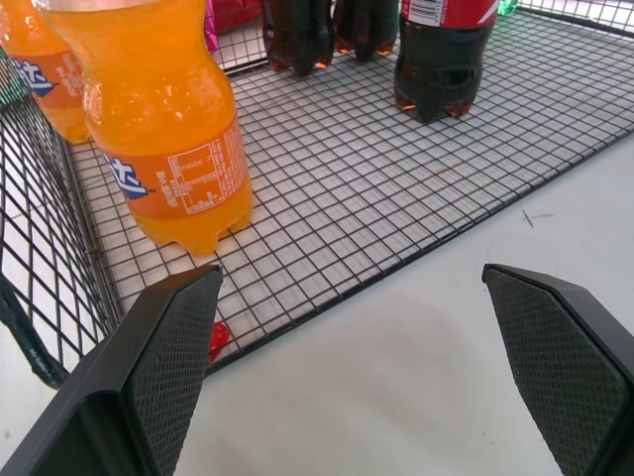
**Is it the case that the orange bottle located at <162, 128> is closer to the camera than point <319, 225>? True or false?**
true

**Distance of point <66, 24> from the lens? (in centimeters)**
~12.6 centimeters

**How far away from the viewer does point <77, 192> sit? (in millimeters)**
~246 millimeters

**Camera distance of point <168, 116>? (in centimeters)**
~15.2 centimeters

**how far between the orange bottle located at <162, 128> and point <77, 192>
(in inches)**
~5.2 inches

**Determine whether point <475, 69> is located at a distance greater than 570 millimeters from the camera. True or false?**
false

